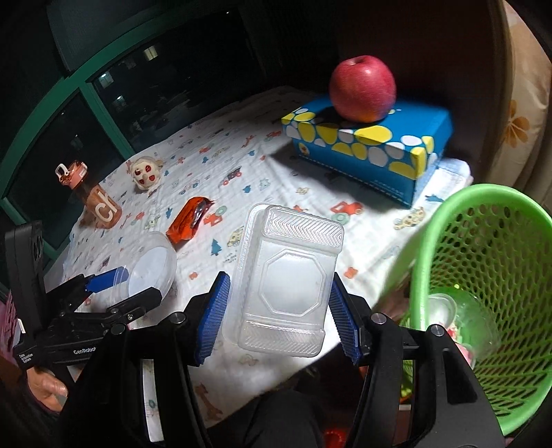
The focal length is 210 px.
Input: how far away is the spot at x=292, y=331 from the camera in this shot
Output: About 9.6 cm.
Input: Depth estimate for the spot at x=260, y=77, please.
Output: About 68.7 cm.
Input: Distance, the spot at x=288, y=372 to the spot at x=331, y=172?
Output: About 27.7 cm.
Input: Distance between the spot at x=260, y=77 and the spot at x=292, y=331 please
Output: About 85.8 cm.
Input: The spot at x=417, y=209 — depth?
Output: About 22.3 cm.
Input: How far back from the lens is the spot at x=288, y=372?
Output: About 15.8 cm.
Input: distance from camera to the spot at x=331, y=172?
Output: About 31.7 cm.
Input: distance from the spot at x=417, y=209 to the spot at x=197, y=345?
Output: About 26.5 cm.
